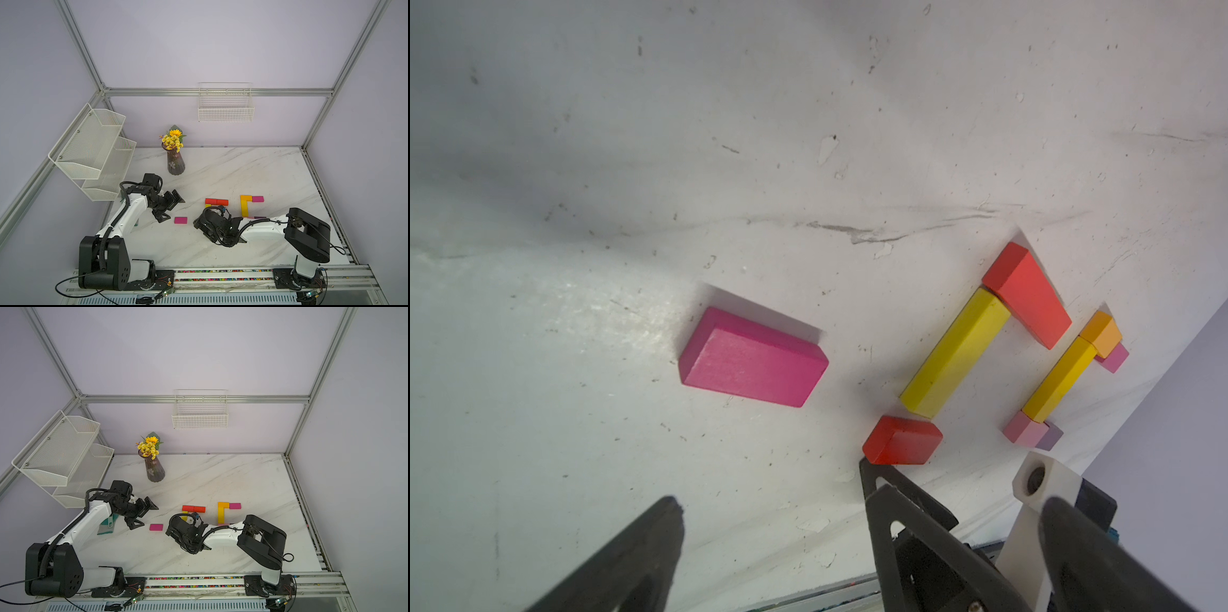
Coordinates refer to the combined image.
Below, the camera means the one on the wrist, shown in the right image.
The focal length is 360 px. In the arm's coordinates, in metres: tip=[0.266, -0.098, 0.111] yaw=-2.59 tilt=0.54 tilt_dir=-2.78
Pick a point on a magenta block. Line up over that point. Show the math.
Magenta block: pixel (752, 358)
Where the gripper would land: (769, 346)
Error right in the picture ≈ -0.008 m
Error up in the picture ≈ -0.003 m
Picture right, in the arm's axes = (cos(yaw), sin(yaw)) = (cos(-2.59), sin(-2.59)) = (-0.852, -0.524)
Picture up, in the arm's axes = (-sin(yaw), cos(yaw)) = (0.524, -0.852)
Move = error right · picture right + error up · picture up = -0.008 · (-0.852, -0.524) + (-0.003) · (0.524, -0.852) = (0.005, 0.007) m
New position = tip + move = (0.266, -0.098) + (0.005, 0.007) = (0.271, -0.091) m
Distance to move = √(0.005² + 0.007²) = 0.009 m
Lined up before the move (within 0.02 m)? 0.009 < 0.02, so yes
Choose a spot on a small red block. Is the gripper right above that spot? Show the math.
Small red block: pixel (902, 440)
Where the gripper would land: (769, 346)
Error right in the picture ≈ 0.080 m
Error up in the picture ≈ -0.111 m
Picture right, in the arm's axes = (cos(yaw), sin(yaw)) = (cos(-2.59), sin(-2.59)) = (-0.852, -0.524)
Picture up, in the arm's axes = (-sin(yaw), cos(yaw)) = (0.524, -0.852)
Move = error right · picture right + error up · picture up = 0.080 · (-0.852, -0.524) + (-0.111) · (0.524, -0.852) = (-0.126, 0.053) m
New position = tip + move = (0.266, -0.098) + (-0.126, 0.053) = (0.140, -0.045) m
Distance to move = √((-0.126)² + 0.053²) = 0.137 m
Lined up (within 0.02 m)? 0.137 ≥ 0.02, so no
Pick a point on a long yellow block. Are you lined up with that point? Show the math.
Long yellow block: pixel (954, 350)
Where the gripper would land: (769, 346)
Error right in the picture ≈ 0.114 m
Error up in the picture ≈ -0.049 m
Picture right, in the arm's axes = (cos(yaw), sin(yaw)) = (cos(-2.59), sin(-2.59)) = (-0.852, -0.524)
Picture up, in the arm's axes = (-sin(yaw), cos(yaw)) = (0.524, -0.852)
Move = error right · picture right + error up · picture up = 0.114 · (-0.852, -0.524) + (-0.049) · (0.524, -0.852) = (-0.123, -0.018) m
New position = tip + move = (0.266, -0.098) + (-0.123, -0.018) = (0.143, -0.116) m
Distance to move = √((-0.123)² + (-0.018)²) = 0.124 m
Lined up (within 0.02 m)? 0.124 ≥ 0.02, so no
